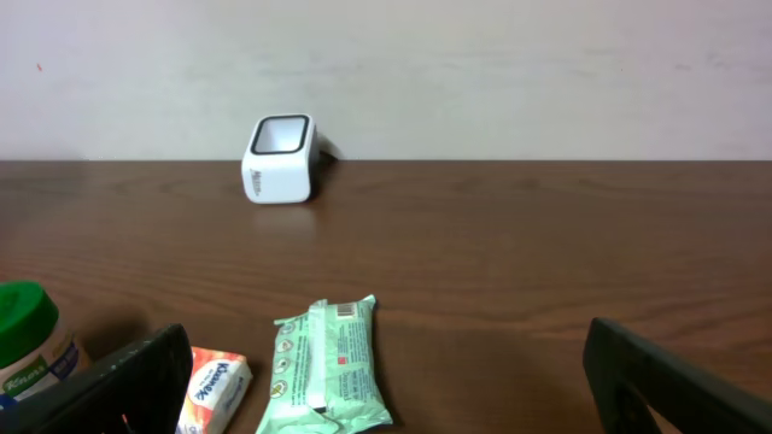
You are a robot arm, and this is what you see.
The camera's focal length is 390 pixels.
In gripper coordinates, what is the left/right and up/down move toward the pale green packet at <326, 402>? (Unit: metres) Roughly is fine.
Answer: Left 0.03 m, then down 0.13 m
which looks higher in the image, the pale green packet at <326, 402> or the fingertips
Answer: The fingertips
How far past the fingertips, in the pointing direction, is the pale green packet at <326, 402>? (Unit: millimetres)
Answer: 95 mm
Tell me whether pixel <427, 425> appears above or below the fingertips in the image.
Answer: Below
